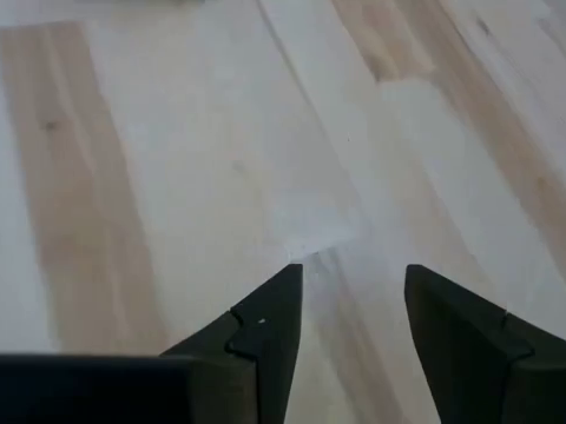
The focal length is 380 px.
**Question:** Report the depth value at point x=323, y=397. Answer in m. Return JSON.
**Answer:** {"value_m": 0.15}

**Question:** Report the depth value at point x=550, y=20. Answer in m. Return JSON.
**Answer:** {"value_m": 0.27}

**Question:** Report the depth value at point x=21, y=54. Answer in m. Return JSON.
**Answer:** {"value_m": 0.19}

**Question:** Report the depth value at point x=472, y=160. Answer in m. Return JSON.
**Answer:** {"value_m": 0.20}

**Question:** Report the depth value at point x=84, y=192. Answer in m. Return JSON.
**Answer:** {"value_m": 0.17}

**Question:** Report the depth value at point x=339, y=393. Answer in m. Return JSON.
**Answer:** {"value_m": 0.15}

